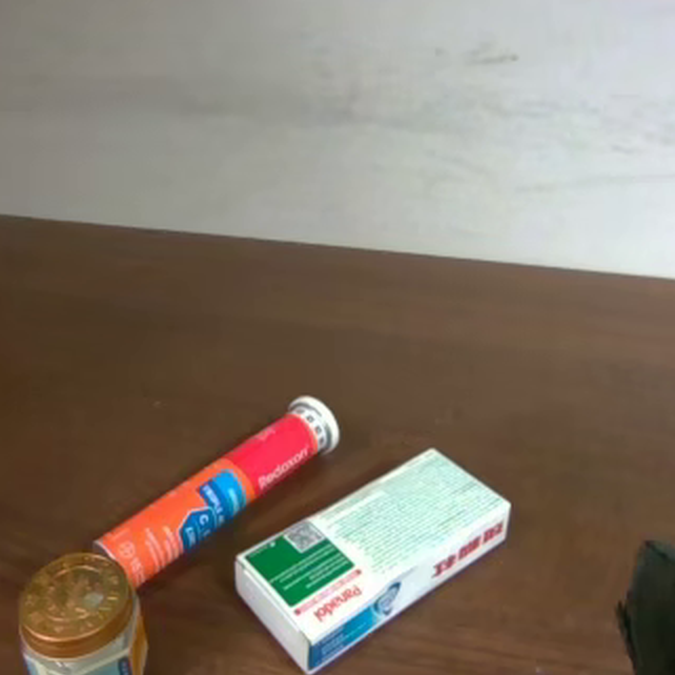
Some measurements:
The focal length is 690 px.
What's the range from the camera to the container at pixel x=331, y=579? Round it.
From the viewpoint of this photo, the container at pixel x=331, y=579 is 27 centimetres away.

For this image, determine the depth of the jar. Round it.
The z-distance from the camera to the jar is 23 centimetres.

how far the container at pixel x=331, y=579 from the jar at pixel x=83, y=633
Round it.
The straight-line distance between the container at pixel x=331, y=579 and the jar at pixel x=83, y=633 is 10 centimetres.

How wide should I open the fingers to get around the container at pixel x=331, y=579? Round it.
The container at pixel x=331, y=579 is approximately 5 centimetres in width.

